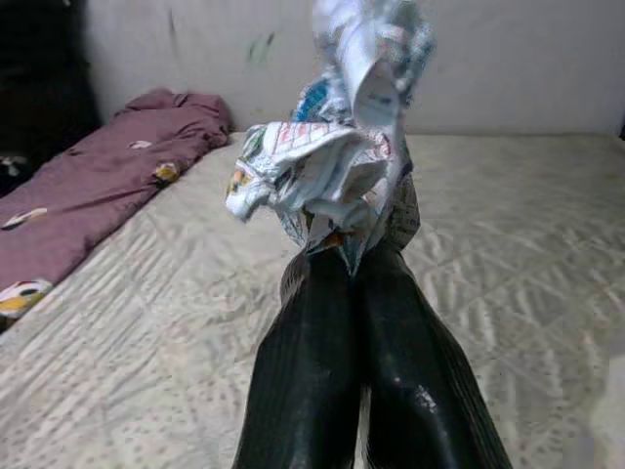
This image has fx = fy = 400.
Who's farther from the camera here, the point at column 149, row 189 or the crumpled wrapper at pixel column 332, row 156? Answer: The point at column 149, row 189 is further.
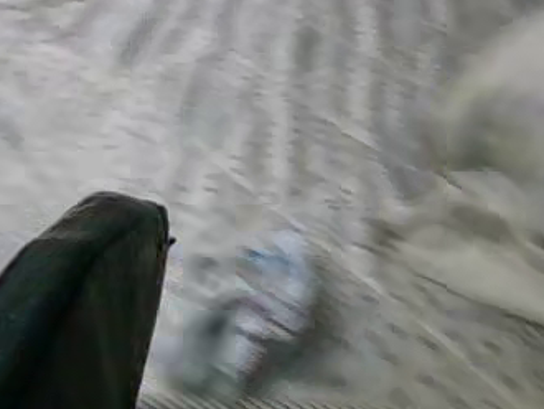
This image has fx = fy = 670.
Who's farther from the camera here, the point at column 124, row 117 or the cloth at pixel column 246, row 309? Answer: The point at column 124, row 117 is further.
